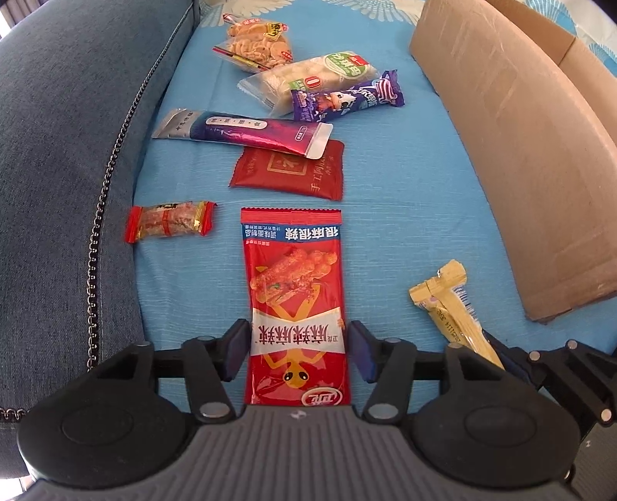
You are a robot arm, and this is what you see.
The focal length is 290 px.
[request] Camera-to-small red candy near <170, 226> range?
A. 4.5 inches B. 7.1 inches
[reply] B.
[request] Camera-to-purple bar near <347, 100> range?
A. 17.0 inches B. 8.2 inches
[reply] B.
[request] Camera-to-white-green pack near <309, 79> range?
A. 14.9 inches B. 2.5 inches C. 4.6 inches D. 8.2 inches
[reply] D.
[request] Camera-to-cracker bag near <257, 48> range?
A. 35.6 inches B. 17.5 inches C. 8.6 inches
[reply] C.
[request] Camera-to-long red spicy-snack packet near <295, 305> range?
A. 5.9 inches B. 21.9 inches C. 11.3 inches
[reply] A.
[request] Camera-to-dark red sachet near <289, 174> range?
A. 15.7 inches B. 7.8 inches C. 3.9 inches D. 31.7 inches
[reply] B.
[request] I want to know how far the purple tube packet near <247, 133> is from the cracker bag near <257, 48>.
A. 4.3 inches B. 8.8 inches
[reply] A.
